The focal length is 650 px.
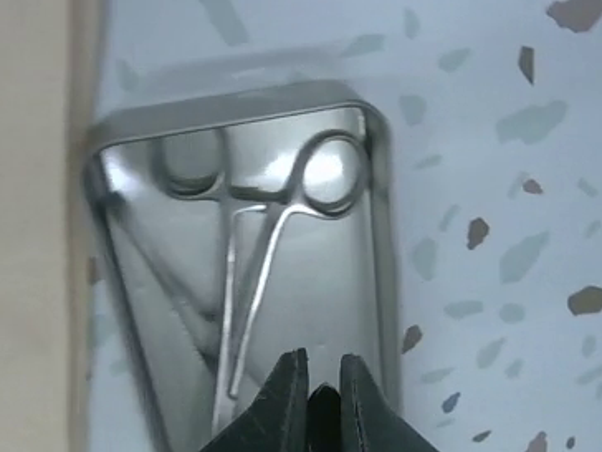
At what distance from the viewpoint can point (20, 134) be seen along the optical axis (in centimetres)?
19.2

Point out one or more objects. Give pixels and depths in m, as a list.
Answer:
- metal tray (376,265): 0.235 m

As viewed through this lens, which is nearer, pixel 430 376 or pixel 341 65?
pixel 341 65

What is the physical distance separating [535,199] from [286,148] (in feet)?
0.31

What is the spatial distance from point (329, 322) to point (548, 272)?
0.09 m

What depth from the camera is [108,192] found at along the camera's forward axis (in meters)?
0.21

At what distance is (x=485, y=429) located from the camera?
0.917 feet

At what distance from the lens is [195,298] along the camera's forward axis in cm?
22.7

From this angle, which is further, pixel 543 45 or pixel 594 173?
pixel 594 173

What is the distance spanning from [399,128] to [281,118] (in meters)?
0.04

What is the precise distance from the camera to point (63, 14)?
0.18 metres

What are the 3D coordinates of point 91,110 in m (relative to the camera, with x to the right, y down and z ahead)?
(-0.060, -0.033, 0.195)

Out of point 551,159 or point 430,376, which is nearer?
point 551,159

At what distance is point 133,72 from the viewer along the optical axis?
0.20 meters

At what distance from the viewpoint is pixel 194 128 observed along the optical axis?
0.20 metres

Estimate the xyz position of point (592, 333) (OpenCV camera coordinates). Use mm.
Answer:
(125, 46, 270)

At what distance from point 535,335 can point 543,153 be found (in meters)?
0.08

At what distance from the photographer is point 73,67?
189 mm
